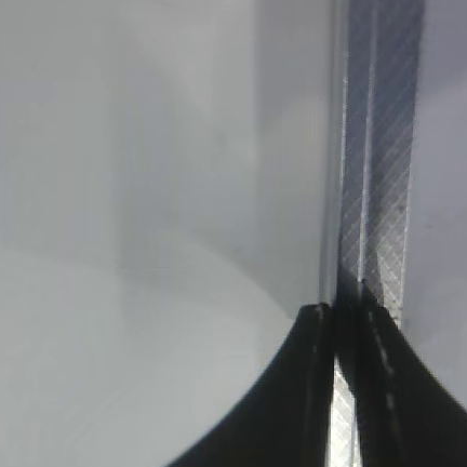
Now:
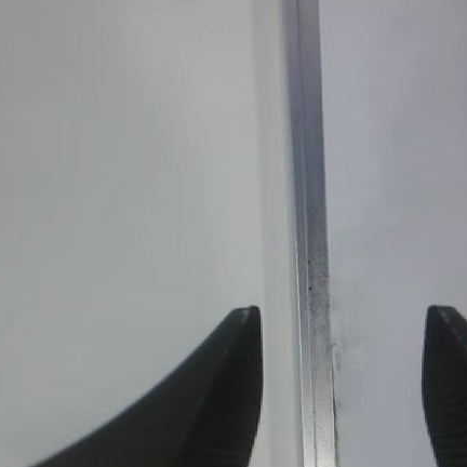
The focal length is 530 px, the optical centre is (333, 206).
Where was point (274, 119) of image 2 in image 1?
out of view
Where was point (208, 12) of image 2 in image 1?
out of view
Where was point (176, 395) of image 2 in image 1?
on the gripper
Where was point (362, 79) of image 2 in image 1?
out of view
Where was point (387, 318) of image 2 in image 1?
out of view
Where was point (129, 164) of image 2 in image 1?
out of view
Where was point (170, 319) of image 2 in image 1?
[51, 379]
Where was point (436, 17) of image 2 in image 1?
out of view
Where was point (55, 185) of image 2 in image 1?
out of view
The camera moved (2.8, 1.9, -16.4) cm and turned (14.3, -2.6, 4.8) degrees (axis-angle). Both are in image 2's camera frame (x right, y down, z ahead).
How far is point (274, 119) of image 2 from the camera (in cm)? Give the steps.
Same point in image 1: out of view, so can't triangulate
Depth ~ 28.4 cm
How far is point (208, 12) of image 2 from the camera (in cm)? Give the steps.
Same point in image 1: out of view, so can't triangulate
Depth ~ 27.7 cm
